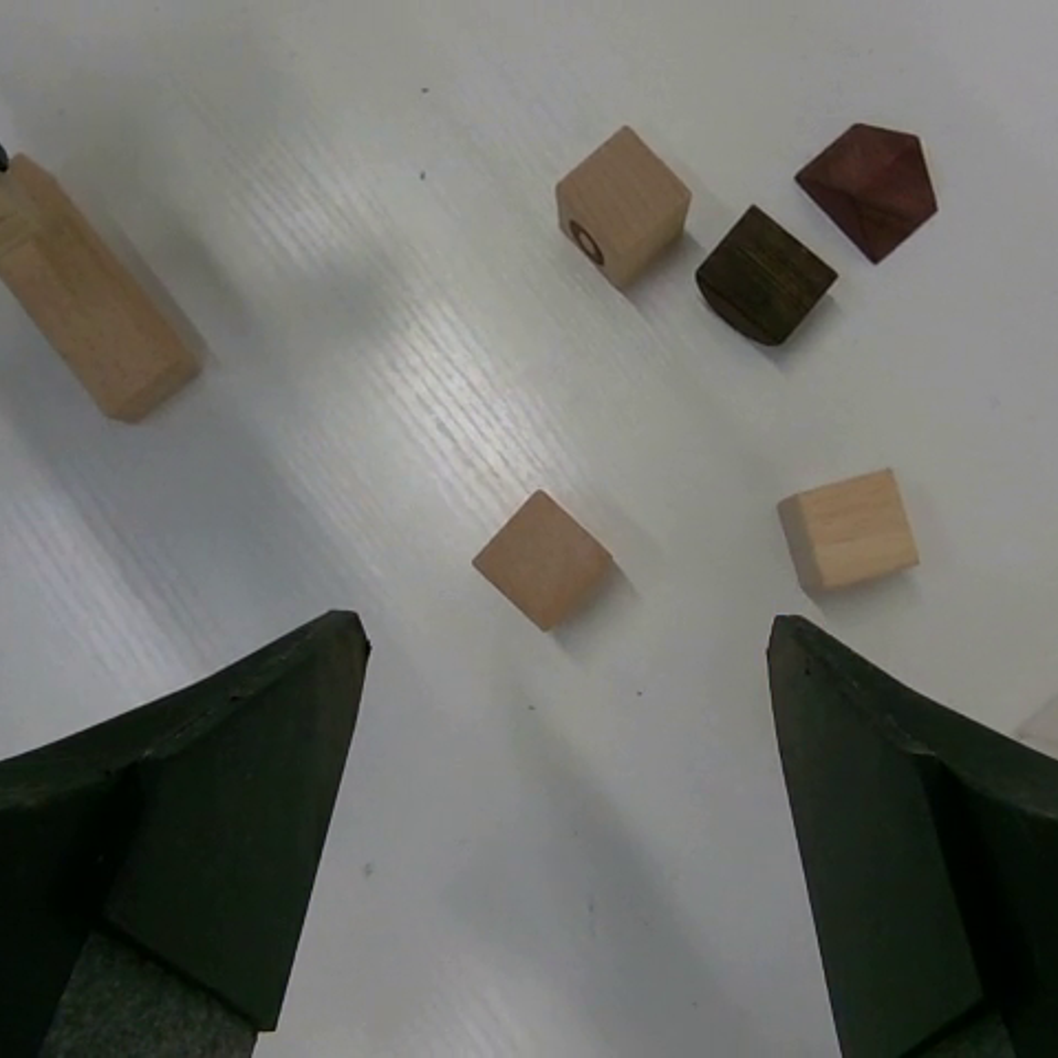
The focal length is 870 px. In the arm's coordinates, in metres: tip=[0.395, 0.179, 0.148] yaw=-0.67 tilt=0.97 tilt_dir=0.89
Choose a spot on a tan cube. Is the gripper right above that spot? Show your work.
Tan cube: pixel (543, 558)
Spot straight below the gripper: (578, 622)
Error right in the image ~ -0.010 m
Error up in the image ~ 0.019 m
Image right, in the arm's axes = (cos(yaw), sin(yaw)) = (cos(-0.67), sin(-0.67)) = (0.784, -0.621)
Image up, in the arm's axes = (-sin(yaw), cos(yaw)) = (0.621, 0.784)
Move = error right * image right + error up * image up = -0.010 * (0.784, -0.621) + 0.019 * (0.621, 0.784) = (0.004, 0.021) m
New position = tip + move = (0.395, 0.179) + (0.004, 0.021) = (0.399, 0.200) m
Length of the move = sqrt(0.004**2 + 0.021**2) = 0.021 m
Lined up (within 0.02 m)? 0.021 >= 0.02, so no
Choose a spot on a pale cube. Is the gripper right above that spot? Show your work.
Pale cube: pixel (847, 532)
Spot straight below the gripper: (578, 622)
Error right in the image ~ 0.079 m
Error up in the image ~ 0.026 m
Image right, in the arm's axes = (cos(yaw), sin(yaw)) = (cos(-0.67), sin(-0.67)) = (0.784, -0.621)
Image up, in the arm's axes = (-sin(yaw), cos(yaw)) = (0.621, 0.784)
Move = error right * image right + error up * image up = 0.079 * (0.784, -0.621) + 0.026 * (0.621, 0.784) = (0.078, -0.029) m
New position = tip + move = (0.395, 0.179) + (0.078, -0.029) = (0.473, 0.150) m
Length of the move = sqrt(0.078**2 + (-0.029)**2) = 0.083 m
Lined up (within 0.02 m)? 0.083 >= 0.02, so no
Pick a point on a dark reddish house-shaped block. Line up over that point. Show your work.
Dark reddish house-shaped block: pixel (869, 192)
Spot straight below the gripper: (578, 622)
Error right in the image ~ 0.093 m
Error up in the image ~ 0.136 m
Image right, in the arm's axes = (cos(yaw), sin(yaw)) = (cos(-0.67), sin(-0.67)) = (0.784, -0.621)
Image up, in the arm's axes = (-sin(yaw), cos(yaw)) = (0.621, 0.784)
Move = error right * image right + error up * image up = 0.093 * (0.784, -0.621) + 0.136 * (0.621, 0.784) = (0.157, 0.049) m
New position = tip + move = (0.395, 0.179) + (0.157, 0.049) = (0.552, 0.228) m
Length of the move = sqrt(0.157**2 + 0.049**2) = 0.164 m
Lined up before the move (within 0.02 m)? 0.164 >= 0.02, so no
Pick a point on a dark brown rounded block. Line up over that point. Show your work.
Dark brown rounded block: pixel (765, 274)
Spot straight below the gripper: (578, 622)
Error right in the image ~ 0.058 m
Error up in the image ~ 0.109 m
Image right, in the arm's axes = (cos(yaw), sin(yaw)) = (cos(-0.67), sin(-0.67)) = (0.784, -0.621)
Image up, in the arm's axes = (-sin(yaw), cos(yaw)) = (0.621, 0.784)
Move = error right * image right + error up * image up = 0.058 * (0.784, -0.621) + 0.109 * (0.621, 0.784) = (0.113, 0.049) m
New position = tip + move = (0.395, 0.179) + (0.113, 0.049) = (0.508, 0.228) m
Length of the move = sqrt(0.113**2 + 0.049**2) = 0.123 m
Lined up before the move (within 0.02 m)? 0.123 >= 0.02, so no
